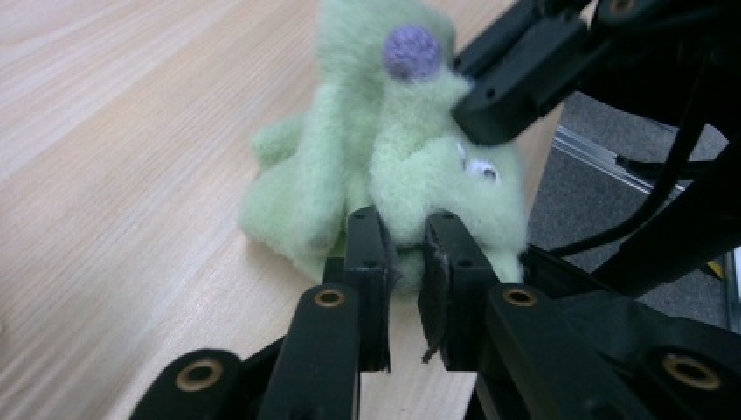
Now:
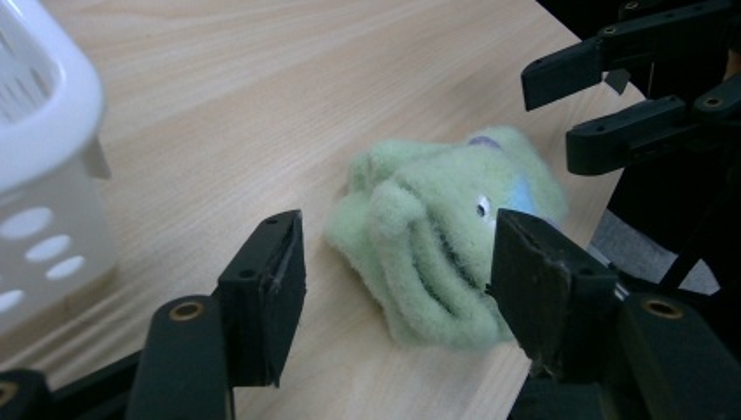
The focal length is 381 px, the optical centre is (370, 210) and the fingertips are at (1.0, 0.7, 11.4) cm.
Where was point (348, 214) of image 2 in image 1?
[257, 199]
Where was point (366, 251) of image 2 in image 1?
[283, 232]
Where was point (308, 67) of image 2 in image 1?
[189, 53]
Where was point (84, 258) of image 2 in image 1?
out of view
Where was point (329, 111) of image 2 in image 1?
[223, 94]
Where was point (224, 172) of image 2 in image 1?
[113, 197]
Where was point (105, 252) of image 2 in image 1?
out of view
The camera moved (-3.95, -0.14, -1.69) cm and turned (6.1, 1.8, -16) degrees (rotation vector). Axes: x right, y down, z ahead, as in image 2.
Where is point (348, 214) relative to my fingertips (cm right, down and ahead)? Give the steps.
Match in image 1: (257, 199)
Lens distortion: small
Corrected for the turn = (257, 199) rotated by (-6.1, -1.8, 16) degrees = (246, 206)
Disparity in x = 246 − 348 = -102 px
Pixels from centre = 246 − 370 = -124 px
Depth = (focal length × move right − pixels from centre × move ahead) ÷ disparity = (381 × (-3.95) − (-124) × (-1.69)) ÷ (-102) = (-1504.95 − 209.56) ÷ (-102) = -1714.51 ÷ (-102) = 16.8 cm
Right of the camera = (x − centre x) × depth ÷ focal length = (348 − 370) × 16.8 ÷ 381 = -1.0 cm
Down from the camera = (y − centre y) × depth ÷ focal length = (214 − 210) × 16.8 ÷ 381 = 0.2 cm
Offset = (right, down, depth) − fingertips = (-1.0, 0.2, 16.8) − (1.0, 0.7, 11.4) = (-2.0, -0.5, 5.4) cm
Between the fingers? no
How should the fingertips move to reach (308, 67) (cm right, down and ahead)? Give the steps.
Match in image 1: (189, 53)
Lens distortion: small
Corrected for the turn = (189, 53) rotated by (-6.1, -1.8, 16) degrees = (226, 53)
Disparity in x = 226 − 308 = -82 px
Pixels from centre = 226 − 370 = -144 px
Depth = (focal length × move right − pixels from centre × move ahead) ÷ disparity = (381 × (-3.95) − (-144) × (-1.69)) ÷ (-82) = (-1504.95 − 243.36) ÷ (-82) = -1748.31 ÷ (-82) = 21.3 cm
Right of the camera = (x − centre x) × depth ÷ focal length = (308 − 370) × 21.3 ÷ 381 = -3.5 cm
Down from the camera = (y − centre y) × depth ÷ focal length = (67 − 210) × 21.3 ÷ 381 = -8.0 cm
Offset = (right, down, depth) − fingertips = (-3.5, -8.0, 21.3) − (1.0, 0.7, 11.4) = (-4.5, -8.7, 9.9) cm
Between the fingers? no
